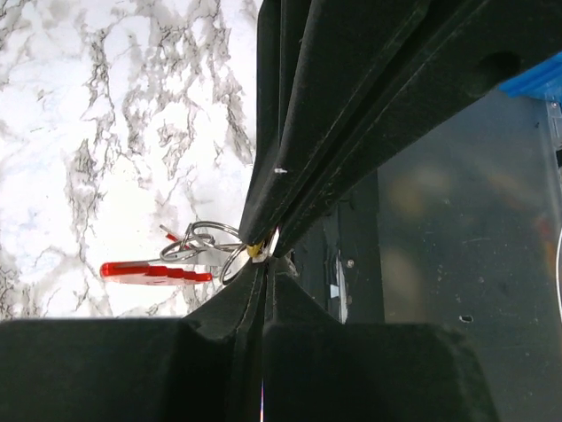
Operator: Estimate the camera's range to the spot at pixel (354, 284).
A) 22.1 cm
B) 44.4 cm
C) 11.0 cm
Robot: B)
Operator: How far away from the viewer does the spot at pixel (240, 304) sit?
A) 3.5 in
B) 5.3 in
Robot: A)
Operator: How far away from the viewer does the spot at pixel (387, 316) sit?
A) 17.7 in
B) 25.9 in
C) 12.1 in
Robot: A)
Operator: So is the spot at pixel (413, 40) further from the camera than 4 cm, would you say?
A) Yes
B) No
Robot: A)
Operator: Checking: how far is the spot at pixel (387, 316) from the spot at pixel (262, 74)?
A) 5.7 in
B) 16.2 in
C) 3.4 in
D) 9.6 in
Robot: B)
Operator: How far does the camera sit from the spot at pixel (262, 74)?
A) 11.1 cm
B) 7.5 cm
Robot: A)
